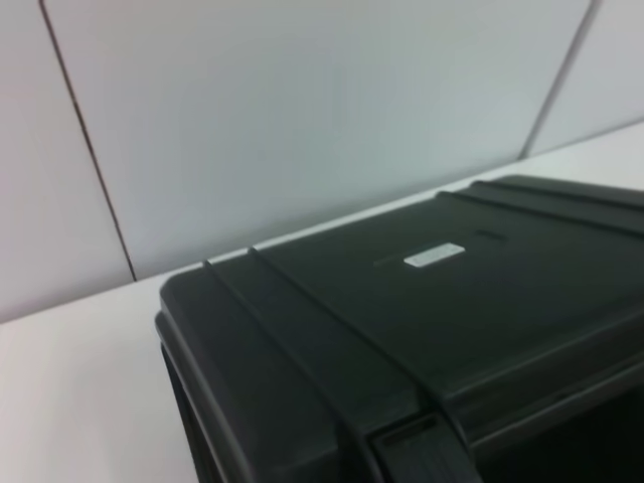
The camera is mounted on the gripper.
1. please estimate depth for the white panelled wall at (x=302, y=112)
It's roughly 17.6 in from the lens.
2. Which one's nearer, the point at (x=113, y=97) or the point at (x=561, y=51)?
The point at (x=113, y=97) is the nearer one.
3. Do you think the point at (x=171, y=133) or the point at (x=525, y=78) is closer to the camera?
The point at (x=171, y=133), it seems.
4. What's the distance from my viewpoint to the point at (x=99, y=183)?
Maybe 16.4 in.
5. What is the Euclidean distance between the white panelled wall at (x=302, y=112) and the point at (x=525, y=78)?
8.4 in or so.
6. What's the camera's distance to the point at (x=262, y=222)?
Close to 20.4 in.
